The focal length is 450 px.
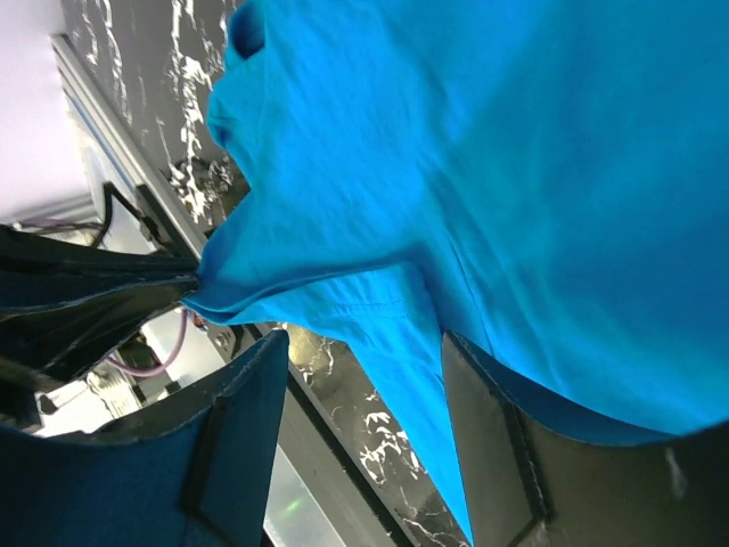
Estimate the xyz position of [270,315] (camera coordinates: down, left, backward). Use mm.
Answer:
(19, 52, -234)

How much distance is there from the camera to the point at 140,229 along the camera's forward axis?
484 mm

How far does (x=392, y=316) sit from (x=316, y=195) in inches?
2.70

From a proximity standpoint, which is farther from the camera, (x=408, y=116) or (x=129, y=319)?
(x=129, y=319)

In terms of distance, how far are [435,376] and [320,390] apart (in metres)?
0.156

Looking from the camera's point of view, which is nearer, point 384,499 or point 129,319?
point 129,319

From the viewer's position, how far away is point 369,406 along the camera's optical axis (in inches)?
11.74

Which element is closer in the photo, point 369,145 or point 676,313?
point 676,313

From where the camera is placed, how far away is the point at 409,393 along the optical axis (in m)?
0.244

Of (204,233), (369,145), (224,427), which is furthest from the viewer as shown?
(204,233)

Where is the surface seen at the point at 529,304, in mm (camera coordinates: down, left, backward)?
(9, -54, -150)

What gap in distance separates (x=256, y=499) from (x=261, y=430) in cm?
1.6

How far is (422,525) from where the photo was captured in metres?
0.317

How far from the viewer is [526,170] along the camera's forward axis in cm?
13.1

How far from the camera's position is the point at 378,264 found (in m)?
0.202

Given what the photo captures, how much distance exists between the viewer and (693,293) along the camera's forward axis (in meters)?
0.113

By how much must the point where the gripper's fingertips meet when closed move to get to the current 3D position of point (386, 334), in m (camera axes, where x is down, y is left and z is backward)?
(0.007, -0.010, -0.063)

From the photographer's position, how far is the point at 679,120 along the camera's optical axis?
0.100m

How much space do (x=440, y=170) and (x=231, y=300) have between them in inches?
5.37

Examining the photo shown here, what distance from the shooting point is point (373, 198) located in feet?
0.626

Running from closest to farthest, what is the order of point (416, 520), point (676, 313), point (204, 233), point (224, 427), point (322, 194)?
point (224, 427) → point (676, 313) → point (322, 194) → point (416, 520) → point (204, 233)

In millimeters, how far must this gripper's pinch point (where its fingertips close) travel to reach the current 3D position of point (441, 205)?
54

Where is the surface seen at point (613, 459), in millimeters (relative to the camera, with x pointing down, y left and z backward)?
(19, -25, -46)

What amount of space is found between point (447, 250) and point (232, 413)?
0.105m

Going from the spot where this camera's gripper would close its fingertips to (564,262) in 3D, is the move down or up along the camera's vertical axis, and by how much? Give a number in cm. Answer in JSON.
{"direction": "up", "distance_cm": 2.4}

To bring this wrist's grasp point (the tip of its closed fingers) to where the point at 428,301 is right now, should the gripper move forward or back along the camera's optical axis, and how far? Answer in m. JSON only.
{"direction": "forward", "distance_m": 0.035}

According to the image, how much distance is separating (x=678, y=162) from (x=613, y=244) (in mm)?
27
